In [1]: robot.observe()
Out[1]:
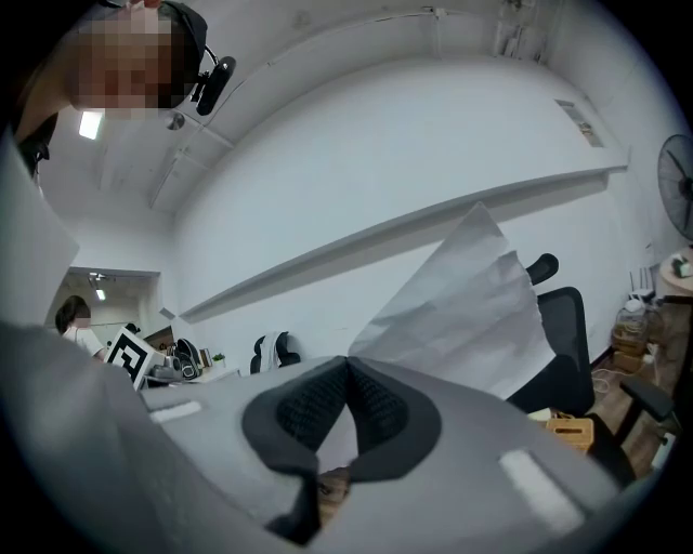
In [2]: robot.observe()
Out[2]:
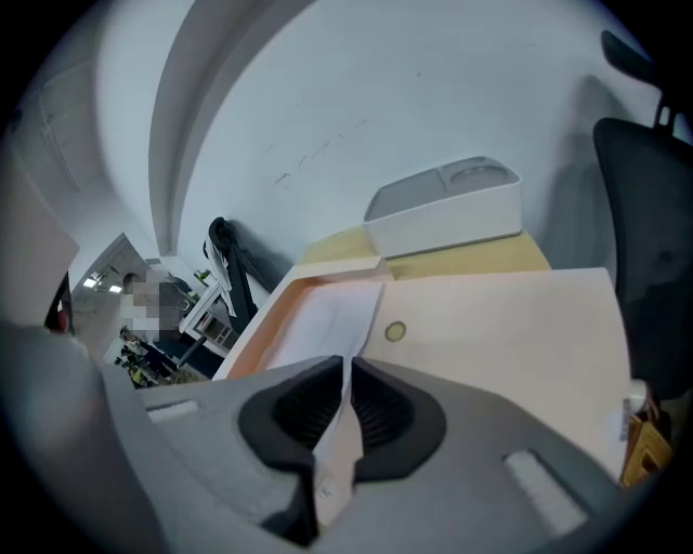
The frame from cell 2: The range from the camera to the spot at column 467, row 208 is 7.9 inches.
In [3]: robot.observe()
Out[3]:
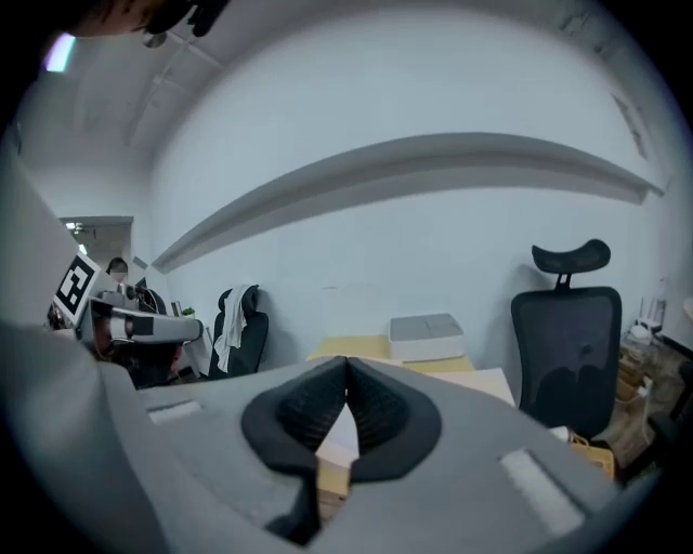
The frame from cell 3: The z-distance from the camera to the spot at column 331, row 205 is 29.5 inches.
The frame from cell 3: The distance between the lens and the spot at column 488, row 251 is 23.1 inches.
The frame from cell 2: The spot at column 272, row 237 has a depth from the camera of 28.4 inches.
